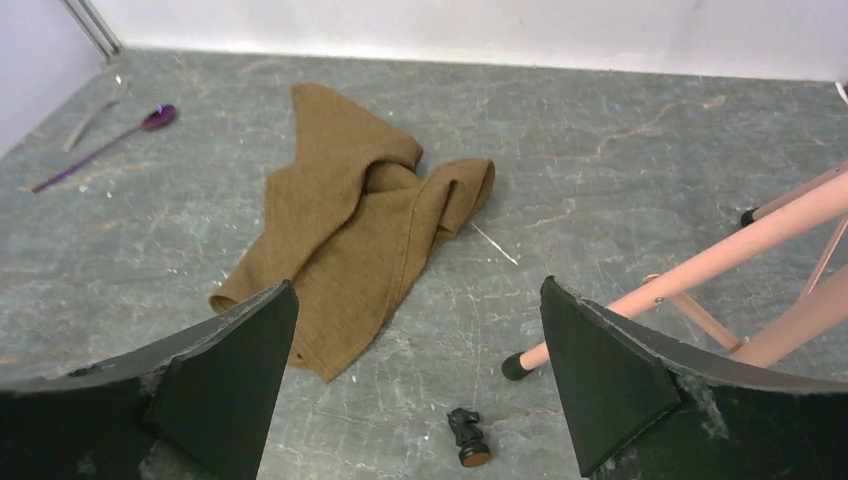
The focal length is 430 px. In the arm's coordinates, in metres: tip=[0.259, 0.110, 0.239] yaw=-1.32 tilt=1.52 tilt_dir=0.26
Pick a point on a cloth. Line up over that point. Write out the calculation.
Cloth: at (360, 219)
Spot straight below the gripper: (453, 435)
Error right in the image ≈ -0.088 m
Error up in the image ≈ 0.212 m
Image right, in the arm's axes = (cos(yaw), sin(yaw)) = (cos(-1.32), sin(-1.32)) = (0.248, -0.969)
Image up, in the arm's axes = (-sin(yaw), cos(yaw)) = (0.969, 0.248)
Move = error right × image right + error up × image up = -0.088 × (0.248, -0.969) + 0.212 × (0.969, 0.248) = (0.184, 0.138) m
New position = tip + move = (0.259, 0.110) + (0.184, 0.138) = (0.443, 0.248) m
Length of the move = √(0.184² + 0.138²) = 0.230 m
Already lined up (within 0.02 m)? 0.230 ≥ 0.02, so no
